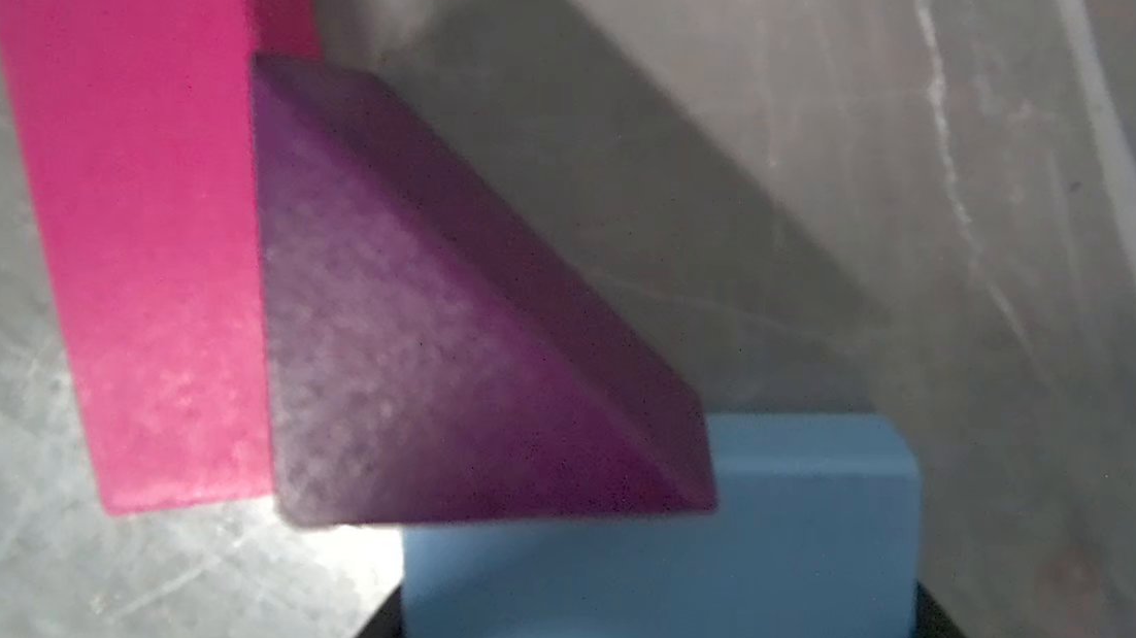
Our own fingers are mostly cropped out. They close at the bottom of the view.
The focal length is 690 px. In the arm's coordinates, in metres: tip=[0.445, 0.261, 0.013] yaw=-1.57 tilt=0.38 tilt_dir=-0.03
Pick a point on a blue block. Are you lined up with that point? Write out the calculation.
Blue block: at (760, 597)
Spot straight below the gripper: (621, 626)
Error right in the image ≈ 0.015 m
Error up in the image ≈ 0.013 m
Image right, in the arm's axes = (cos(yaw), sin(yaw)) = (cos(-1.57), sin(-1.57)) = (0.001, -1.000)
Image up, in the arm's axes = (-sin(yaw), cos(yaw)) = (1.000, 0.001)
Move = error right × image right + error up × image up = 0.015 × (0.001, -1.000) + 0.013 × (1.000, 0.001) = (0.013, -0.015) m
Goal = tip + move = (0.445, 0.261) + (0.013, -0.015) = (0.458, 0.246) m
Distance to move = √(0.013² + (-0.015)²) = 0.01985 m
Lined up (within 0.02 m)? 0.01985 < 0.02, so yes
